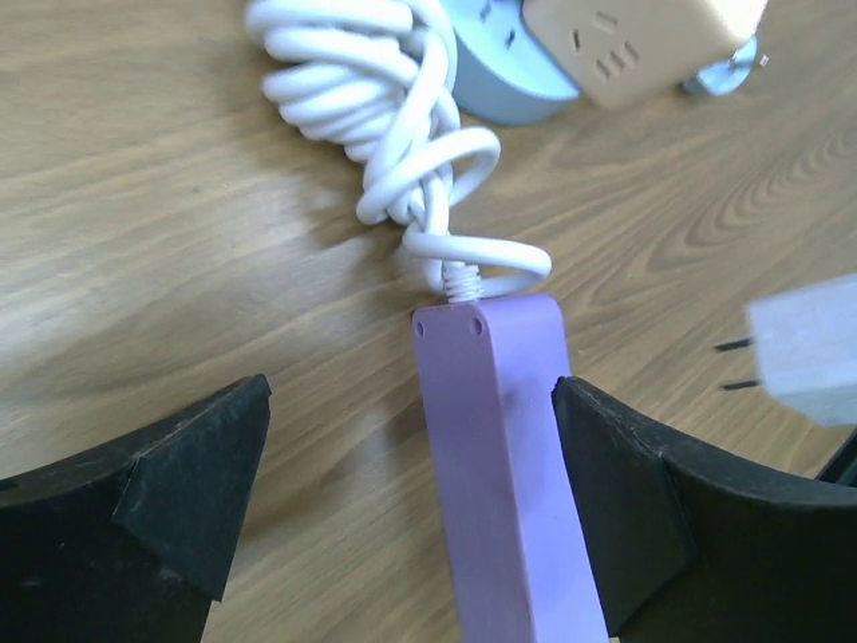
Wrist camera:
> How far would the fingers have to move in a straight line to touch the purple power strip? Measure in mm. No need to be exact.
26 mm.
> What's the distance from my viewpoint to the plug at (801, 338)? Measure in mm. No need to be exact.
132 mm.
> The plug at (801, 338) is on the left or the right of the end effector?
Right.
